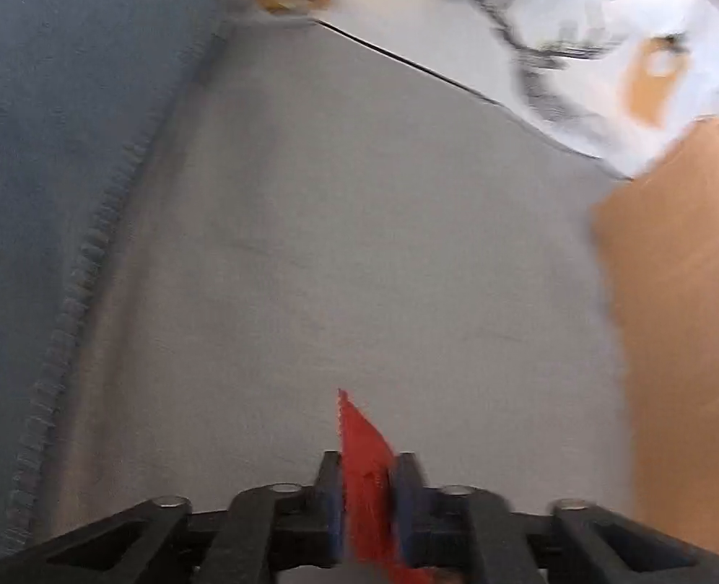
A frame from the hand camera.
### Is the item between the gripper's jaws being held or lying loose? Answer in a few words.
Held between the jaws

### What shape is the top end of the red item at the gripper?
It narrows to a sharp point.

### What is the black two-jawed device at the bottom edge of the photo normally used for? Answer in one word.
Gripping

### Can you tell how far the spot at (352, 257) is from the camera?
270 millimeters

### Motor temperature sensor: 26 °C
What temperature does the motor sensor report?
The motor sensor reports 26 °C.

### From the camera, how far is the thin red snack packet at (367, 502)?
126 millimeters

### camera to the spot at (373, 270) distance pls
270 millimeters

